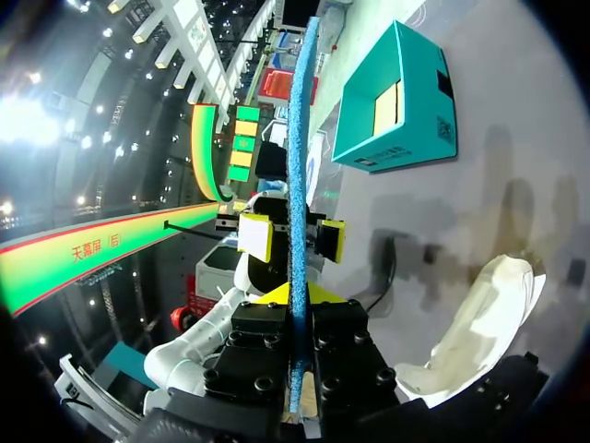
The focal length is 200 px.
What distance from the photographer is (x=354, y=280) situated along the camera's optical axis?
588 mm

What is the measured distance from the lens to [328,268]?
85.1 centimetres

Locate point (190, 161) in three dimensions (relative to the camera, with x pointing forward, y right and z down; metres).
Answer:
(6.897, -4.431, -2.058)

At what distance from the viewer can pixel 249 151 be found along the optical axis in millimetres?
7497

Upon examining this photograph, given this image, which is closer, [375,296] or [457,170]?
[457,170]

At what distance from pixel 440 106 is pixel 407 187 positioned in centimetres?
21.5

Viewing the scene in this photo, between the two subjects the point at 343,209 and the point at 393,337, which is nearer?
the point at 393,337

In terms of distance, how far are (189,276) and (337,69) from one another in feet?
28.763

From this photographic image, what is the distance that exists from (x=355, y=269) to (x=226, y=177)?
26.277ft

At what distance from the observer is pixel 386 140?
31.8cm

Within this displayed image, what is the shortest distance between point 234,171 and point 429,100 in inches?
315.88

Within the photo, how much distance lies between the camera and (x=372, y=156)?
430mm

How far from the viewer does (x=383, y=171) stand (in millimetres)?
533

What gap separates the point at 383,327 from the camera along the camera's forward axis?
37.8 centimetres

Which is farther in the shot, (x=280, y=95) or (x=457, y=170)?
(x=280, y=95)

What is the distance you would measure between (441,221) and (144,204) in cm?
720.4

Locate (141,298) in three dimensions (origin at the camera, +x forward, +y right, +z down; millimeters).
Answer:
(5164, -6106, 3326)

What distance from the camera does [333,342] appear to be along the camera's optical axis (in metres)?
0.065

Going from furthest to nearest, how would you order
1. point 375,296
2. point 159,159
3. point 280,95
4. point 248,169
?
point 248,169, point 280,95, point 159,159, point 375,296

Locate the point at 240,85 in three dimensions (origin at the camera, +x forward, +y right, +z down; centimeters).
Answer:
(691.7, -256.8, -551.5)

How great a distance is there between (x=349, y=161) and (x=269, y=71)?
315.22 inches

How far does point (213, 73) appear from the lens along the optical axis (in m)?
5.767

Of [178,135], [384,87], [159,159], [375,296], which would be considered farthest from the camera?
[178,135]
